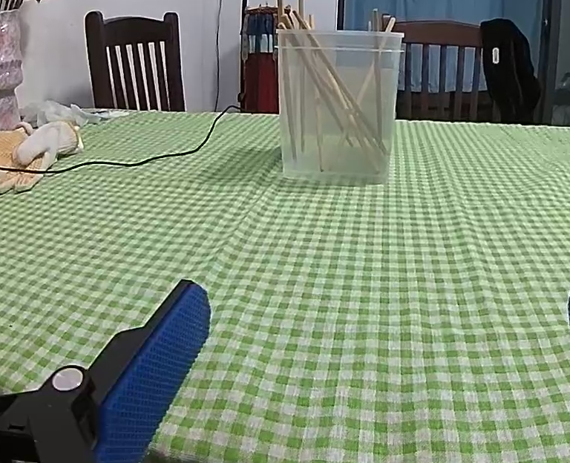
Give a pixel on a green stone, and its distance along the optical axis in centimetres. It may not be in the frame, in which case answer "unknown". unknown
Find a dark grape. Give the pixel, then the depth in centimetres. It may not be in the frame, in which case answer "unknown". unknown
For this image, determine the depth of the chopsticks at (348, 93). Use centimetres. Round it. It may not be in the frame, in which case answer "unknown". 49
